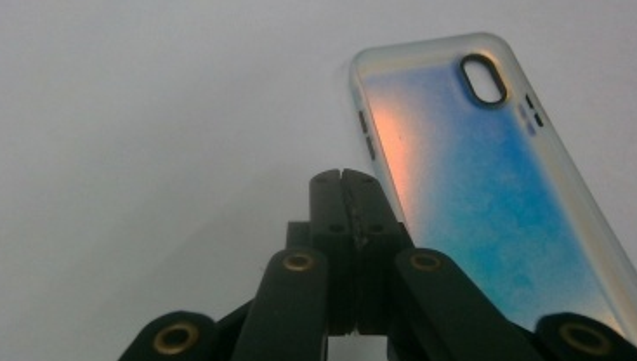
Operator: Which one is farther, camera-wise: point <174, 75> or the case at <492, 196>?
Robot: Point <174, 75>, it's more distant.
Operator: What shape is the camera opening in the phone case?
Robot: It is an elongated oval.
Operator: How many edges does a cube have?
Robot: A cube has twelve edges.
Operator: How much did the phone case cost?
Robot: I can't tell its price from the photo.
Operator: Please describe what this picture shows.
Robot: A phone case with a shiny, colour-shifting back lies on a plain pale surface. A dark gripper with its jaws closed reaches in from the bottom of the picture. Nothing else is sitting on the surface in view.
